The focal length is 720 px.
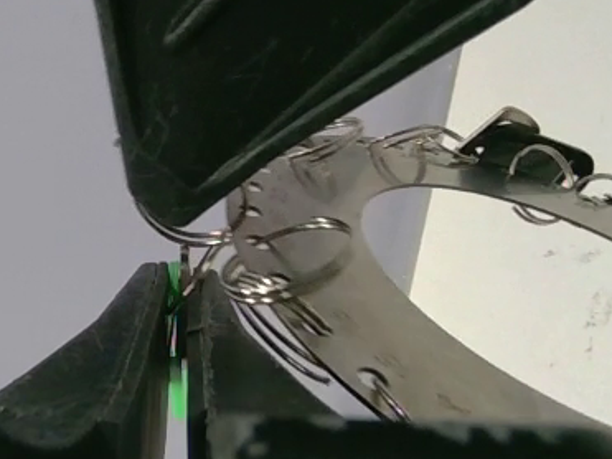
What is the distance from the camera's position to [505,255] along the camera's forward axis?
1.713 ft

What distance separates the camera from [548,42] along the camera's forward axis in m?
0.511

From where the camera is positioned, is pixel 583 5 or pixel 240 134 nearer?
pixel 240 134

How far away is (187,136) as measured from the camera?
111 millimetres

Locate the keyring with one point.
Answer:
(370, 306)

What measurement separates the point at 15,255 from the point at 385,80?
0.505 metres

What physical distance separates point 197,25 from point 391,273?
58.9cm

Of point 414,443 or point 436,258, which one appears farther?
point 436,258

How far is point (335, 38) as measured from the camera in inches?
3.80

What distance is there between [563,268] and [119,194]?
32.8 cm

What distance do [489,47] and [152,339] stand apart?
0.526 m

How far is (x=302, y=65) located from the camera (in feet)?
0.328

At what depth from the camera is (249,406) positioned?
79 millimetres

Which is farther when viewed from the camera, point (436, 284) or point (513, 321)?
point (436, 284)

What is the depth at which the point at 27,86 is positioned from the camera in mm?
523

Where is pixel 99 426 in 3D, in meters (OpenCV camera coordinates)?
(-0.020, 0.019, 0.067)

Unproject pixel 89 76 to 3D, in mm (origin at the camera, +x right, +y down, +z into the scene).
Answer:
(-170, -120, 540)

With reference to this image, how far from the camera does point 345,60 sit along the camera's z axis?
98 millimetres
